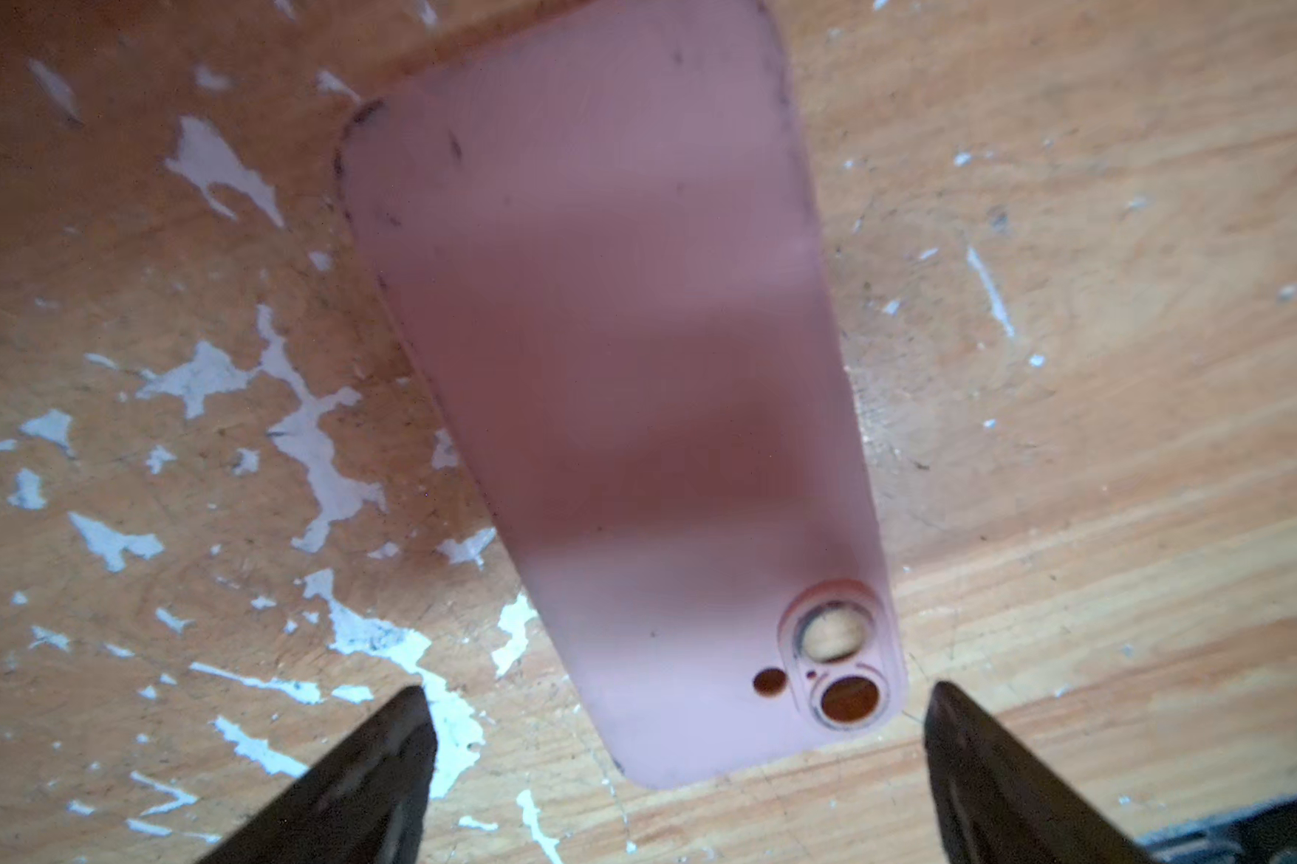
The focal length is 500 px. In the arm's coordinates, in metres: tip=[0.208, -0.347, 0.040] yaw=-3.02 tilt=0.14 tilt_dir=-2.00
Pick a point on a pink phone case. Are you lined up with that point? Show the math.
Pink phone case: pixel (625, 400)
Spot straight below the gripper: (662, 651)
Gap right in the image ≈ -0.006 m
Gap up in the image ≈ 0.054 m
Image right, in the arm's axes = (cos(yaw), sin(yaw)) = (cos(-3.02), sin(-3.02)) = (-0.993, -0.121)
Image up, in the arm's axes = (-sin(yaw), cos(yaw)) = (0.121, -0.993)
Move = gap right * image right + gap up * image up = -0.006 * (-0.993, -0.121) + 0.054 * (0.121, -0.993) = (0.012, -0.053) m
New position = tip + move = (0.208, -0.347) + (0.012, -0.053) = (0.220, -0.400) m
Length of the move = sqrt(0.012^2 + (-0.053)^2) = 0.054 m
Lined up (within 0.02 m)? 0.054 >= 0.02, so no
